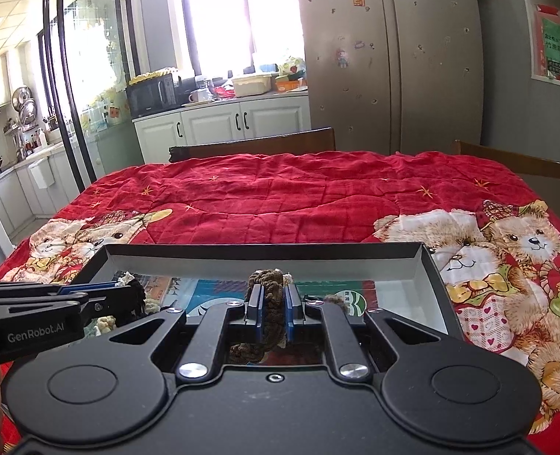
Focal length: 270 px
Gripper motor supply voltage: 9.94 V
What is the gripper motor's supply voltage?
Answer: The gripper motor's supply voltage is 9.94 V.
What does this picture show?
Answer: It shows a black robot gripper at a shallow box with a brown rope-like object in it, on a table with a red bear-print cover in a home.
What's the camera's distance to the red bear-print quilt at (x=295, y=199)?
Answer: 37.2 centimetres
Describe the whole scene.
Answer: A black gripper reaches over a shallow box with a dark rim, which holds a brown, knotted rope-like object and sits on a table covered by a red quilt printed with teddy bears. Another black arm marked GenRobot.AI comes in from the left. Behind the table are a large metallic fridge, white cabinets with a microwave and other items on top, a bright window and part of a kitchen.
Please tell me the depth of the box at (x=261, y=260) as seen from the camera.
Answer: 23.5 centimetres
depth of point (x=331, y=172)
Answer: 43.8 centimetres
Estimate the distance from the camera to point (x=190, y=297).
Answer: 22.8 centimetres
